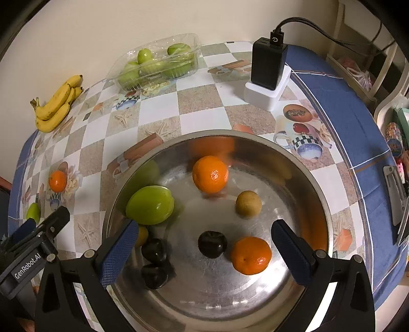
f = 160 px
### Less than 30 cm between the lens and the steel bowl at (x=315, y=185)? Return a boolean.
true

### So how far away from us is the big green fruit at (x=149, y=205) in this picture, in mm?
approximately 140 mm

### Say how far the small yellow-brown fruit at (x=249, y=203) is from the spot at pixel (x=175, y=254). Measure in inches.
approximately 3.6 in

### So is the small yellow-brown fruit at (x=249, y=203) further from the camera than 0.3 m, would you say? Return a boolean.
false

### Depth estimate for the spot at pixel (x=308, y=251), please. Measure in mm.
approximately 64 mm

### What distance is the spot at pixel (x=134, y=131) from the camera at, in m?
approximately 0.213 m

